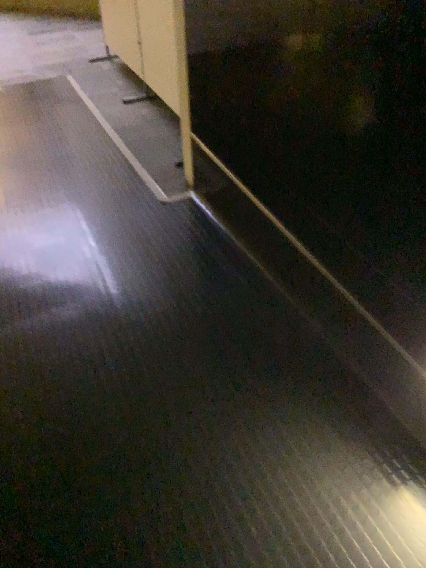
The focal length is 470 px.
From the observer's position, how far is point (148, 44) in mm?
3518

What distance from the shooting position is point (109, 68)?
4.66 m

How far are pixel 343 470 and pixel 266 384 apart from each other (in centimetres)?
36

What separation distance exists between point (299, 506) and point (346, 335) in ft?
1.85

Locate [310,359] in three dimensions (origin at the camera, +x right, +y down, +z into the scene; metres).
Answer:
(0.34, 0.28, 1.64)

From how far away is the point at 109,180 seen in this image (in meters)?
2.78

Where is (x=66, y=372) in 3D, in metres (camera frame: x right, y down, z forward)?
(-0.50, 0.33, 1.64)

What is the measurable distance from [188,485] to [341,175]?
963 mm

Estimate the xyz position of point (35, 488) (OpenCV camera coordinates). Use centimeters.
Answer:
(-49, 59, 133)

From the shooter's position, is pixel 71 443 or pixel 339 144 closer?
pixel 339 144

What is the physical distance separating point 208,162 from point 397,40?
52.8 inches

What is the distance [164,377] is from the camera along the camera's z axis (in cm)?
161

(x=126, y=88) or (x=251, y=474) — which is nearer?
(x=251, y=474)

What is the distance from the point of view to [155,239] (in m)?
2.27

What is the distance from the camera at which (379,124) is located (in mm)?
1133

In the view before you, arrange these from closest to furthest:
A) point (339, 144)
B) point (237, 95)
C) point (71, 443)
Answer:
point (339, 144) < point (71, 443) < point (237, 95)

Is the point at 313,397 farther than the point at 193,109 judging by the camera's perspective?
No

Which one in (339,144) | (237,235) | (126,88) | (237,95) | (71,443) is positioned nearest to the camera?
(339,144)

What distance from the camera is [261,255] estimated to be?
2014 mm

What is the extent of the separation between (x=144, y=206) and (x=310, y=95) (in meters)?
1.35

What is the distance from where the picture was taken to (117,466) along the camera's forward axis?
4.48 feet

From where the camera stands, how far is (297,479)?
4.25 feet

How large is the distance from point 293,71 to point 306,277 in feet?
2.25
